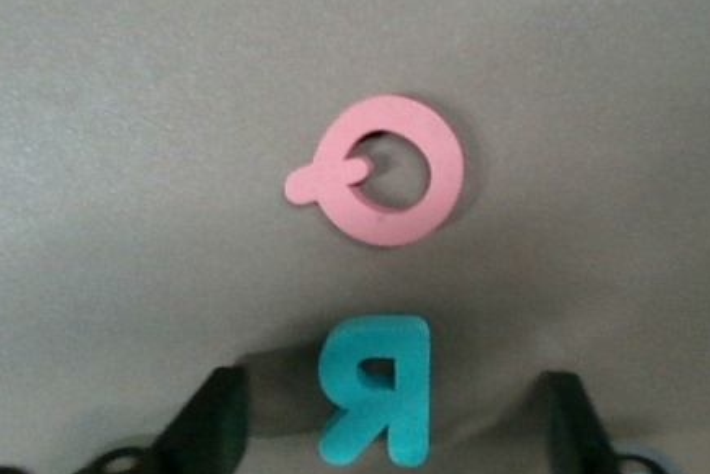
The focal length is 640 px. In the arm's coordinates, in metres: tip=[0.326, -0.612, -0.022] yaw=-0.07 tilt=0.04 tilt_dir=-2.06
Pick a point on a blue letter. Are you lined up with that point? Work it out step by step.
Blue letter: at (374, 404)
Going straight down, the gripper lands at: (396, 413)
Error right in the image ~ -0.003 m
Error up in the image ~ 0.012 m
Image right, in the arm's axes = (cos(yaw), sin(yaw)) = (cos(-0.07), sin(-0.07)) = (0.998, -0.070)
Image up, in the arm's axes = (-sin(yaw), cos(yaw)) = (0.070, 0.998)
Move = error right * image right + error up * image up = -0.003 * (0.998, -0.070) + 0.012 * (0.070, 0.998) = (-0.002, 0.012) m
Target = tip + move = (0.326, -0.612) + (-0.002, 0.012) = (0.324, -0.600) m
Length of the move = sqrt((-0.002)**2 + 0.012**2) = 0.012 m
Lined up (within 0.02 m)? 0.012 < 0.02, so yes
